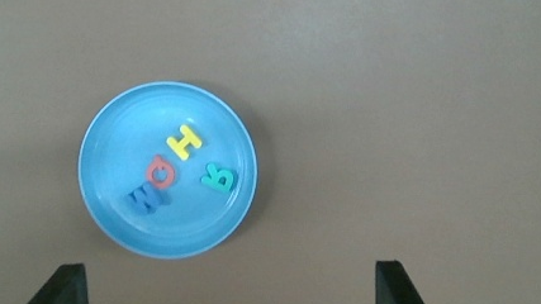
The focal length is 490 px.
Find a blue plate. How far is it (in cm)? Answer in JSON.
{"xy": [167, 158], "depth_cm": 55.6}
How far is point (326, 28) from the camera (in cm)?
55.3
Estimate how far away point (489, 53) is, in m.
0.554
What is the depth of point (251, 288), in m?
0.571
